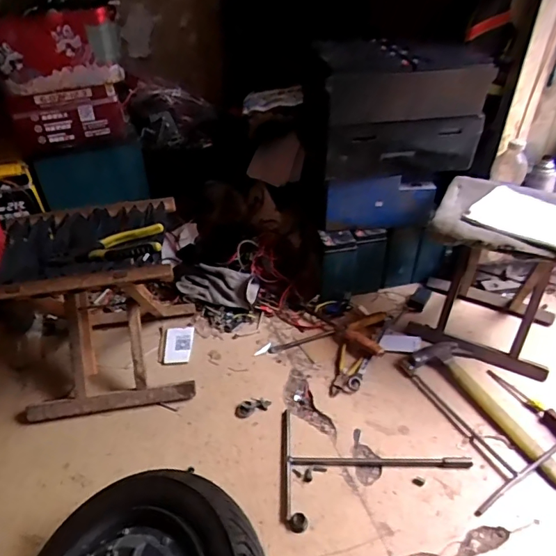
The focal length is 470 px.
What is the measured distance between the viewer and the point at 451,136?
96.9 cm

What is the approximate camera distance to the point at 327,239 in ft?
3.302

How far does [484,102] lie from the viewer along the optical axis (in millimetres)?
1060

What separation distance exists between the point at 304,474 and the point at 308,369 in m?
0.227

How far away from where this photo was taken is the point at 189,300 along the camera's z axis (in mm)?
1074

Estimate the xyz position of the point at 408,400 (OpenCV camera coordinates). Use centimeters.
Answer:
(24.7, 23.2, 89.0)

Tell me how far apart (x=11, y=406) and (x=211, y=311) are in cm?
42.9

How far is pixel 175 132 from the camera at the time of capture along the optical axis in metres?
1.252

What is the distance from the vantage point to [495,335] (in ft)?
3.411

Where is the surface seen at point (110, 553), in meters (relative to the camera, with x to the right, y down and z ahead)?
(-0.195, 0.320, 0.544)

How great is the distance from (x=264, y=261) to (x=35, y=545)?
704mm

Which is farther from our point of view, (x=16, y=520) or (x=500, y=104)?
(x=500, y=104)

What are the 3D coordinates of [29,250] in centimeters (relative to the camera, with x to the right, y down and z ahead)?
(-43.2, -4.7, 81.6)

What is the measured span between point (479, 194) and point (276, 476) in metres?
0.657

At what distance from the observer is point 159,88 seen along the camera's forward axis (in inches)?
47.54

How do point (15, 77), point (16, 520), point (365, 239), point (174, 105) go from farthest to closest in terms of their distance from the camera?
point (174, 105) → point (365, 239) → point (15, 77) → point (16, 520)

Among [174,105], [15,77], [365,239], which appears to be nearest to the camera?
[15,77]

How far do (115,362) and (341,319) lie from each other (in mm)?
491

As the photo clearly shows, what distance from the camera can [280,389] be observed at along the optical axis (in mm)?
907

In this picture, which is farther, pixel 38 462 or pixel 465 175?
pixel 465 175

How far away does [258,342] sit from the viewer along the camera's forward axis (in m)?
1.007

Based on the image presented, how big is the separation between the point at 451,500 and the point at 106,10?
1018 millimetres
